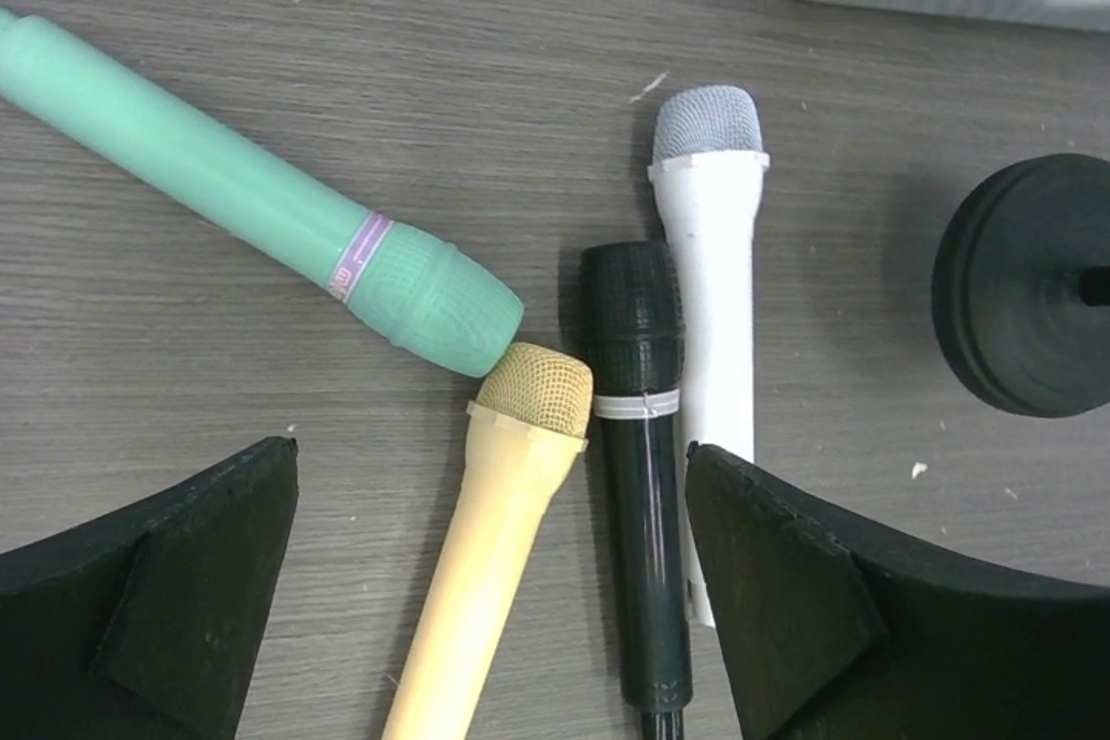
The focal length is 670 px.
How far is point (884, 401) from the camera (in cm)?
34.2
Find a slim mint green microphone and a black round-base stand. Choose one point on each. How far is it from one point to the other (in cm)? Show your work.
Slim mint green microphone: pixel (426, 296), depth ≈ 24.0 cm
Black round-base stand: pixel (1042, 276), depth ≈ 26.3 cm
Offset across the image ≈ 24.3 cm
Depth offset = 26.3 - 24.0 = 2.3 cm
Distance = √(offset across the image² + depth offset²) = √(24.3² + 2.3²) = 24.4 cm
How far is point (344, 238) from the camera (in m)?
0.239
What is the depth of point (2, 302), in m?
0.247
